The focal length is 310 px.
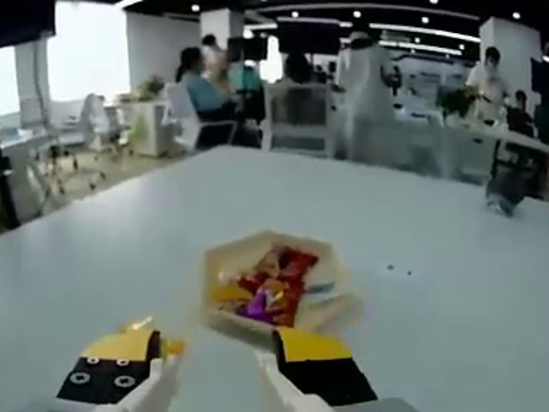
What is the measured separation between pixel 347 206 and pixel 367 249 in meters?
0.19

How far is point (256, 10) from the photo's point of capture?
18.570 ft

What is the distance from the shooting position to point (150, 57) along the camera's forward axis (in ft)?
16.66

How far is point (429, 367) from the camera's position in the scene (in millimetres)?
278

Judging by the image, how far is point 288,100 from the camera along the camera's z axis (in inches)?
76.76

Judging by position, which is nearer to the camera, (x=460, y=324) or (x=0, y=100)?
(x=460, y=324)

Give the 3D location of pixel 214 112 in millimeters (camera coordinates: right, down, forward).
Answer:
(-459, -741, 2303)

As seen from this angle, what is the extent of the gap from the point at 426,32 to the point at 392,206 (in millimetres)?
6193

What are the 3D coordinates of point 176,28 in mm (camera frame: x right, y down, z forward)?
(-1896, -3710, 5362)

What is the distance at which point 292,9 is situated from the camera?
552.3cm

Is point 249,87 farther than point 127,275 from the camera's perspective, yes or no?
Yes

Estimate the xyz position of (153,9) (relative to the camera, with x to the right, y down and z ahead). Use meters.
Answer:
(-2.255, -3.954, 4.860)

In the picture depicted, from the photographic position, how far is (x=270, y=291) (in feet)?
1.18

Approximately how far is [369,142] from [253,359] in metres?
2.13

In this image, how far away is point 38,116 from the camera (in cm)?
318.2

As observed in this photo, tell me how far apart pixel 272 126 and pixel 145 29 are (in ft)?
15.19

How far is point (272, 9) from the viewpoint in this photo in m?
5.54

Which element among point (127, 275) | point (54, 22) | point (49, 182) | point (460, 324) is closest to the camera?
point (460, 324)

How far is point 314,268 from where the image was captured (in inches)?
17.40

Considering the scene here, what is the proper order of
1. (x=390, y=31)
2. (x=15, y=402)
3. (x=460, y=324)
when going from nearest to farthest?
(x=15, y=402), (x=460, y=324), (x=390, y=31)

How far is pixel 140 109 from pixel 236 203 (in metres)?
3.58

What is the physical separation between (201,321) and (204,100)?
86.25 inches

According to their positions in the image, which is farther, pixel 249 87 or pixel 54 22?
pixel 249 87
